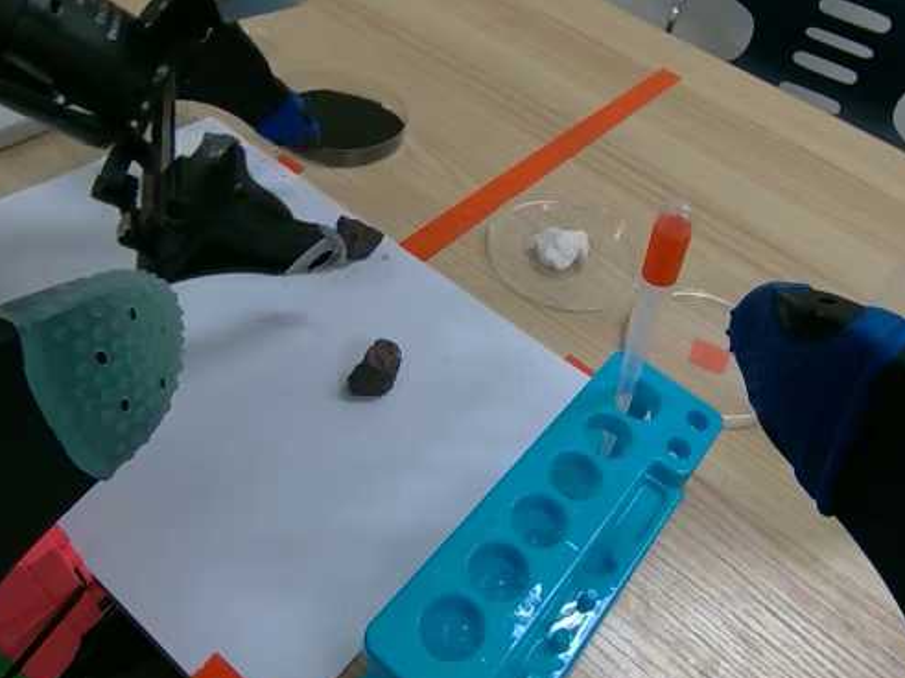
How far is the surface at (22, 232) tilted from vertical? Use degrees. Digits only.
89
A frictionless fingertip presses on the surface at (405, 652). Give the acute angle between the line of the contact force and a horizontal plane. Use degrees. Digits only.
87
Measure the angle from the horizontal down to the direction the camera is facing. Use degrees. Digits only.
51
